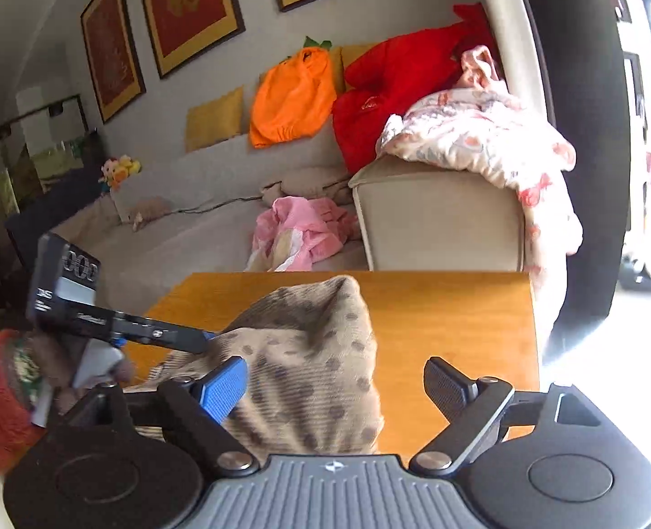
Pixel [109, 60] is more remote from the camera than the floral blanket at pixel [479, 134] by 137 centimeters.
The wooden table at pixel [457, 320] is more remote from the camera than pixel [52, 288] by 13 centimeters.
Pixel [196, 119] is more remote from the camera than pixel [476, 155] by 121 centimeters.
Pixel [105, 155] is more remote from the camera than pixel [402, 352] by 188 centimeters.
